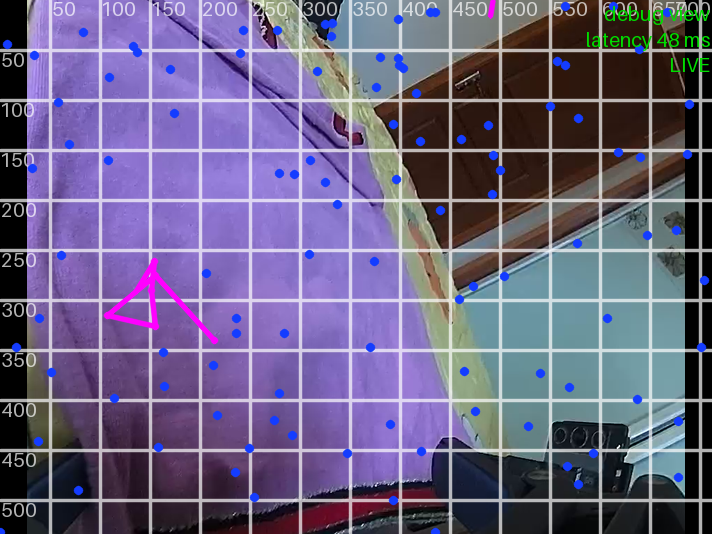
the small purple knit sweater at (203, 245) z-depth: 0.23 m.
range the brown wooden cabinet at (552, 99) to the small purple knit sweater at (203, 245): 2.65 m.
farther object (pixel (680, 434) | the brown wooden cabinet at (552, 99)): The brown wooden cabinet at (552, 99).
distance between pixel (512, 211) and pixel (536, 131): 0.48 m.
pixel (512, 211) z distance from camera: 2.83 m.
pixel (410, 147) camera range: 2.60 m.
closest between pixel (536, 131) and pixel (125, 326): Pixel (125, 326).
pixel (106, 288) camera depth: 0.16 m.
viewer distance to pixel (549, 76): 2.42 m.
